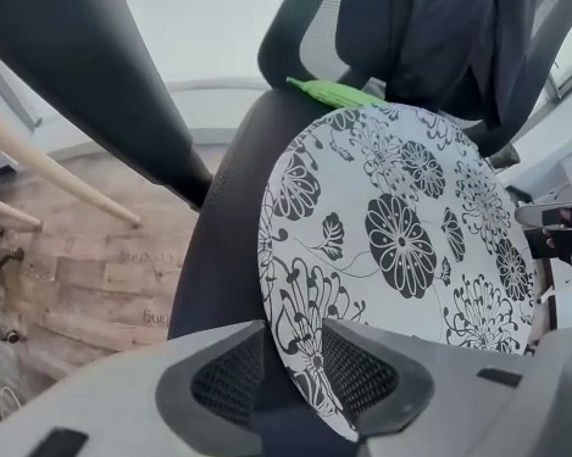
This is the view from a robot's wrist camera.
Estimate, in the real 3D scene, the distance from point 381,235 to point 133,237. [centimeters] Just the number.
76.3
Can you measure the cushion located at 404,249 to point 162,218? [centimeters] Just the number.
72.8
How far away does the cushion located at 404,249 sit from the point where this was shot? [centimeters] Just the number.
15.5
